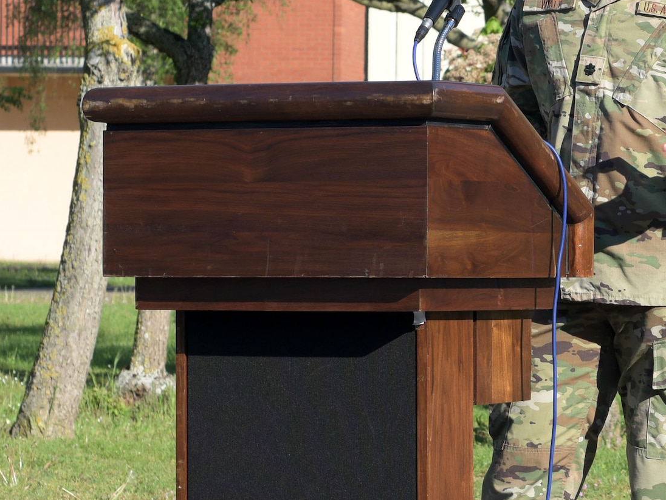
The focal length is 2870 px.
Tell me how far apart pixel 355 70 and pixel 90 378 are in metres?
43.4

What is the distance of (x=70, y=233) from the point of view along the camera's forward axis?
53.2 feet

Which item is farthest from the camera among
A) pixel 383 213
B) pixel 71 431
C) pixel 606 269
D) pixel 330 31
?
pixel 330 31

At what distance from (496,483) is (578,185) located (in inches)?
53.4

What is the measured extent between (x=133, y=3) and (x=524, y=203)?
3959 centimetres

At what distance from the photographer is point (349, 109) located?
489cm

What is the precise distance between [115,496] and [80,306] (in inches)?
146

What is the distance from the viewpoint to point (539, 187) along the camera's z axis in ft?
17.8

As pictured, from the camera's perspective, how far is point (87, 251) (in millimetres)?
16035

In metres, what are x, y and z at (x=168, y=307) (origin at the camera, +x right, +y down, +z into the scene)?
(-0.30, 0.11, 5.32)

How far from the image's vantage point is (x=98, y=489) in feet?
42.1

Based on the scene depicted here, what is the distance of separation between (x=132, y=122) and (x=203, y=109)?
194mm

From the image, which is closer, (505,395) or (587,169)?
(505,395)

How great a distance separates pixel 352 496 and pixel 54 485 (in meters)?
7.97

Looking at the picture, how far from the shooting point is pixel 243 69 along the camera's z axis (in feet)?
202

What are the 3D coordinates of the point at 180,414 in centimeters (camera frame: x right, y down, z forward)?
(-28, 31, 535)

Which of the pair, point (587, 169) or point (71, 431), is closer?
point (587, 169)

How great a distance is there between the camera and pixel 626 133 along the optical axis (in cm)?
699

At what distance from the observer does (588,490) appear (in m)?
12.7

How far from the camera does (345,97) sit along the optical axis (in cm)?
488

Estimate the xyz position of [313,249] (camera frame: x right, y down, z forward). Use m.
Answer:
(-0.03, 0.00, 4.96)

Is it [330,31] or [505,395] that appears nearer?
[505,395]

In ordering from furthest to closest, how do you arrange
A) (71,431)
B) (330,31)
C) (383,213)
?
(330,31) > (71,431) > (383,213)
